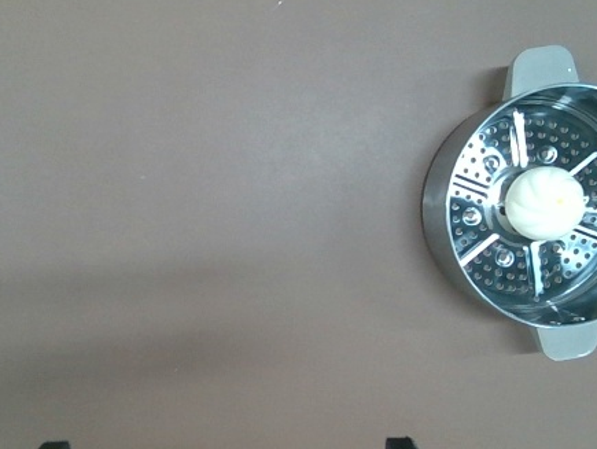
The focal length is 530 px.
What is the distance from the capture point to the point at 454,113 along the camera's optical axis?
1.953 ft

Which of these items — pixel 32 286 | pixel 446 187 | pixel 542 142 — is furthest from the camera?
pixel 542 142

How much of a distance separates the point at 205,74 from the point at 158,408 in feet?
1.225

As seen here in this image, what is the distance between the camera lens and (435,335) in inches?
23.81

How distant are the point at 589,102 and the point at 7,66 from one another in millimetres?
609

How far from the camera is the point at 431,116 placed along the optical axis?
1.947 feet

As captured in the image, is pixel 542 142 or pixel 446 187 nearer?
pixel 446 187

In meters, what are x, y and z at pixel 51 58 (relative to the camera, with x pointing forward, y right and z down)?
(0.560, -0.264, -0.177)

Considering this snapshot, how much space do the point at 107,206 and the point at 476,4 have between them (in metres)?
0.454

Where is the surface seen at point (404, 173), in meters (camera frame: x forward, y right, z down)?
(0.594, 0.115, -0.055)

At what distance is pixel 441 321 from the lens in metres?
0.605

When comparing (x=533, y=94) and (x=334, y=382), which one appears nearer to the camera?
(x=533, y=94)

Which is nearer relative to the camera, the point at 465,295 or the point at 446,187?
the point at 446,187

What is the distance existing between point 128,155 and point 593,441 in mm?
626

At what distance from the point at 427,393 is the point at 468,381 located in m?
0.049

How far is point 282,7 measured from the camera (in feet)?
1.891

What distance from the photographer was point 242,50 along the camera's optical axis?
575 millimetres

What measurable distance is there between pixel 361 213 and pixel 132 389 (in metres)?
0.324

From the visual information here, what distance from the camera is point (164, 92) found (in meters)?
0.570

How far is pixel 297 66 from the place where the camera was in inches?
22.84

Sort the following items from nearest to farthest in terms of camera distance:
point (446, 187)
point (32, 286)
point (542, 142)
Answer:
point (446, 187) < point (32, 286) < point (542, 142)

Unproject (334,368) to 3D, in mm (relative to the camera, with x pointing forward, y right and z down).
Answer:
(597, 40, 163)

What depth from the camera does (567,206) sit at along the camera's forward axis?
1.834 ft
